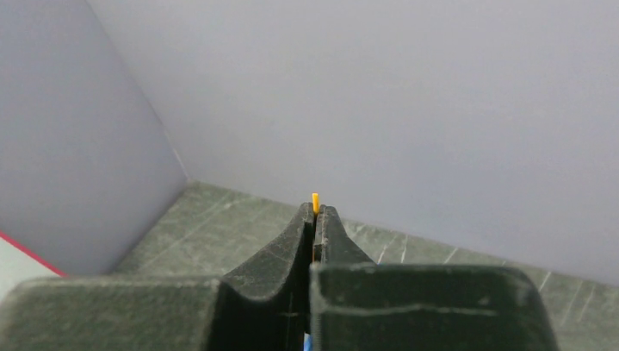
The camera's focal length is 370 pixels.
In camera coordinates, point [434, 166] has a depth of 567mm.
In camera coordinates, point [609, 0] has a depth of 328mm.
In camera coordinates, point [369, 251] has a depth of 695mm.
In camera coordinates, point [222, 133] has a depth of 762mm.
